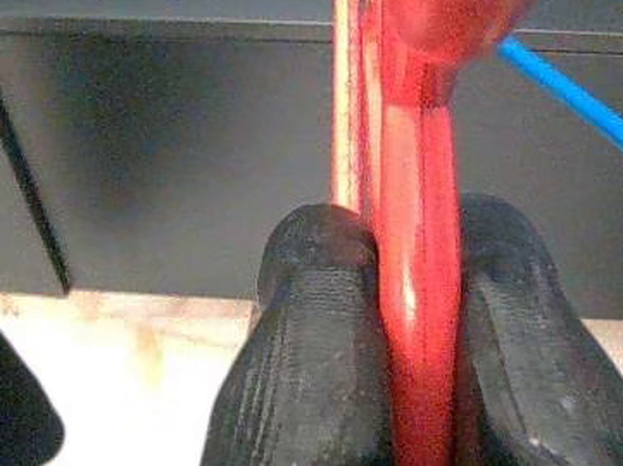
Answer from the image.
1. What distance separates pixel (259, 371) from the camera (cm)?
6 cm.
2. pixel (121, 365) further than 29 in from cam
Yes.
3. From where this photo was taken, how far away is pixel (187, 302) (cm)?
105 cm.
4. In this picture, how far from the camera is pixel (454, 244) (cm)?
7 cm.
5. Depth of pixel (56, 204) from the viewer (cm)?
73 cm.
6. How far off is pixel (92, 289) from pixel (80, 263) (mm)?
43 mm.
